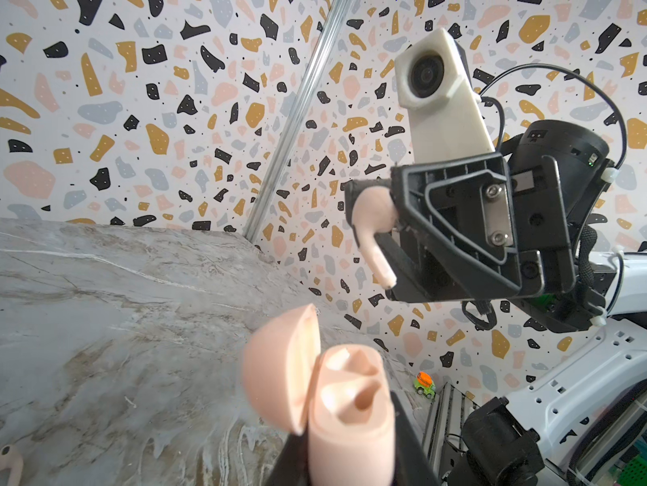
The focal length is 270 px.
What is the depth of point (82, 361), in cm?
30.7
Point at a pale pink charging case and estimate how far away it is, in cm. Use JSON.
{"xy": [326, 393], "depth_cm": 7.2}
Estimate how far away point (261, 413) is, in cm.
7.1
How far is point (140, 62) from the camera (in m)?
0.49
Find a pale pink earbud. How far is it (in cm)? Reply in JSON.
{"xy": [375, 213], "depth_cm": 9.3}
